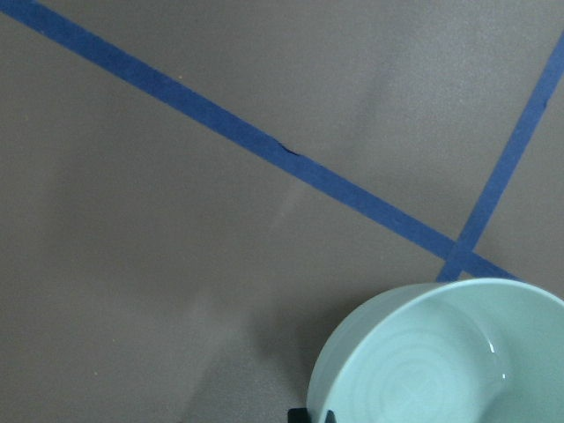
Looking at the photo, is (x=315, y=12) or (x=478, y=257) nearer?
(x=315, y=12)

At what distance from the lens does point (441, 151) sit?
0.604ft

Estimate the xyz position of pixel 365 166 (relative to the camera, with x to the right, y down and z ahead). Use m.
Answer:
(0.037, -0.020, 0.179)

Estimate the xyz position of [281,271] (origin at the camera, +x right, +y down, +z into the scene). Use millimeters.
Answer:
(0, 26, 178)

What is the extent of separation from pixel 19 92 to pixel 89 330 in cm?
9.8

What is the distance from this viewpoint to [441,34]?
0.180 metres

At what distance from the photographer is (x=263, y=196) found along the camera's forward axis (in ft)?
0.571

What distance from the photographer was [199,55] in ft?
0.542

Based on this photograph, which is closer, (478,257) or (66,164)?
(66,164)

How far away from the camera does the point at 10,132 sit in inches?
6.20

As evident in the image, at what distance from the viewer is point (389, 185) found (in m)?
0.182

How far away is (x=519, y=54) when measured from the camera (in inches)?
7.33

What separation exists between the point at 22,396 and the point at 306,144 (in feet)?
0.516

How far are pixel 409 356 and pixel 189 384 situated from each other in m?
0.098

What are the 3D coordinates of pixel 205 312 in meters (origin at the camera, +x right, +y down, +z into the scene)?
(-0.033, 0.042, 0.175)

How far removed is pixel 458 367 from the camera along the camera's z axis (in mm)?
189

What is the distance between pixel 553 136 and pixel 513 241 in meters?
0.053

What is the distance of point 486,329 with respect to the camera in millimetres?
185

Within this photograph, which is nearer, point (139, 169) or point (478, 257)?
point (139, 169)

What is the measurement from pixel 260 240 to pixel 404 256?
6.6 cm

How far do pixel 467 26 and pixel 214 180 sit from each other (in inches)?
5.16
